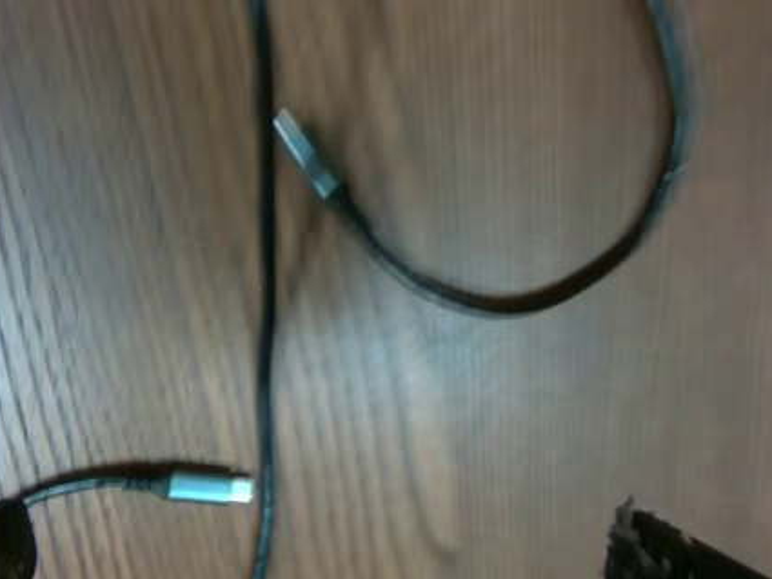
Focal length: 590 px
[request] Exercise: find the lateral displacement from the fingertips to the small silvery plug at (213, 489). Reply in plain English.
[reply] Maybe 0.039 m left.
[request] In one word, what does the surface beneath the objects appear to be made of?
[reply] Wood
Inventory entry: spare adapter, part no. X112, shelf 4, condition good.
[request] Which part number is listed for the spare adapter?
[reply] X112
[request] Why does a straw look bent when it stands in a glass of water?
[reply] Light refracts, or changes direction, as it passes between water and air.
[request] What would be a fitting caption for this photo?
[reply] Dark cables with metallic connectors lie on a brown wood-grain surface.
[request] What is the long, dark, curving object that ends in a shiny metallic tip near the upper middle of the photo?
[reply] A cable with a plug
